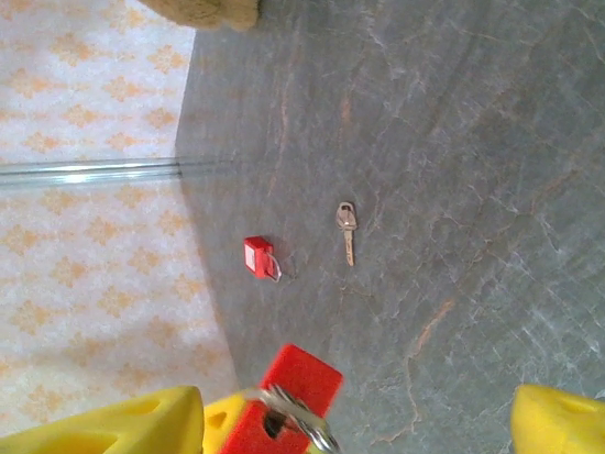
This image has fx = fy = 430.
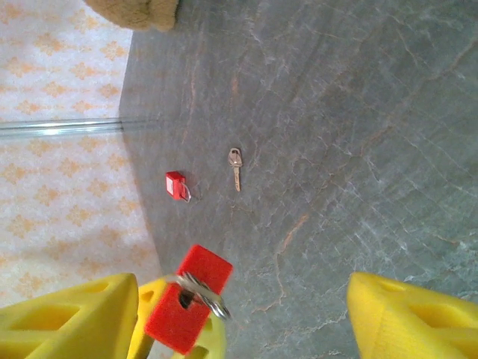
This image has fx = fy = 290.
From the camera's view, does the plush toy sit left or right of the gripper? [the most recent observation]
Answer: left
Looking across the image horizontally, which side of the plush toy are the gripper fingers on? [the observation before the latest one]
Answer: right
